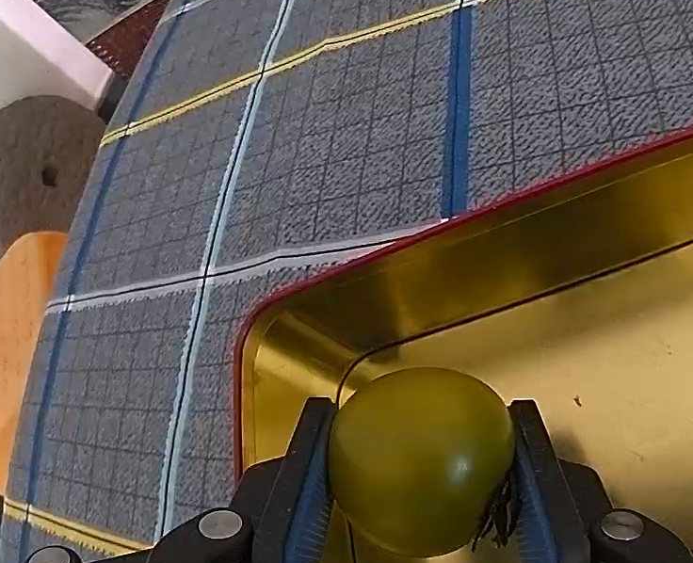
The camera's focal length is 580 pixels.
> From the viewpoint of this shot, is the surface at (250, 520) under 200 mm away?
Yes.
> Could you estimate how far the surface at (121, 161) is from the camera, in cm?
30.3 cm.
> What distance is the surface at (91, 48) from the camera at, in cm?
143.5 cm.
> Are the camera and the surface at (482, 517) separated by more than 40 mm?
Yes.
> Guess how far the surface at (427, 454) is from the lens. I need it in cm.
9.6 cm.
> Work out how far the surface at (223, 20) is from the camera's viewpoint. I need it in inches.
12.5 in.
